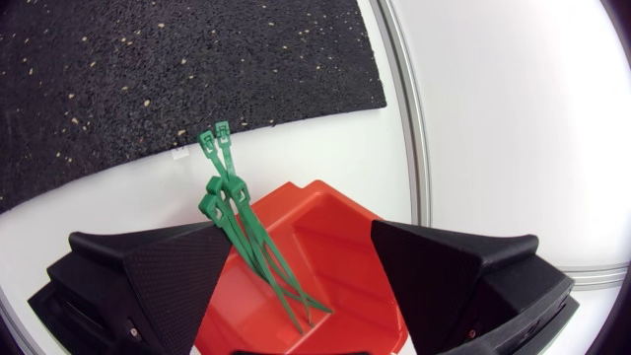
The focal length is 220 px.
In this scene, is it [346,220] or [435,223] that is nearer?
[346,220]

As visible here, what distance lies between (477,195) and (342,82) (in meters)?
0.36

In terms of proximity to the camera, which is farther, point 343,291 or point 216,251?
point 343,291

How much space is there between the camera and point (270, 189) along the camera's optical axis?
224 mm

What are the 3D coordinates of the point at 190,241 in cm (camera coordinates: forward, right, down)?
(6.4, -3.8, 2.5)

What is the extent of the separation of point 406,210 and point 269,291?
337mm

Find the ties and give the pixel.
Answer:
[235,219]

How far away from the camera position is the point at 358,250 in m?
0.17

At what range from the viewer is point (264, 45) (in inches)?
7.92

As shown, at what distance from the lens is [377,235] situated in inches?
3.74

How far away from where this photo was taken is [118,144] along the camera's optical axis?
121 mm

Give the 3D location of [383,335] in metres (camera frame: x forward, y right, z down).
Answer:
(0.206, 0.094, 0.209)

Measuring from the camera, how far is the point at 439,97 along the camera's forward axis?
1.248 feet

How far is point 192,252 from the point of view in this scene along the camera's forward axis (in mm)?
65

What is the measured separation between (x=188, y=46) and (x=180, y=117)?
0.06 meters

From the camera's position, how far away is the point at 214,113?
0.17 m

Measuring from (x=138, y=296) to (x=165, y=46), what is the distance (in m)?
0.18

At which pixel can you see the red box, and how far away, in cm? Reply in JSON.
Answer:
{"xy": [339, 258], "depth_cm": 19.9}

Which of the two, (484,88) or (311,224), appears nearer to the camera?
(311,224)
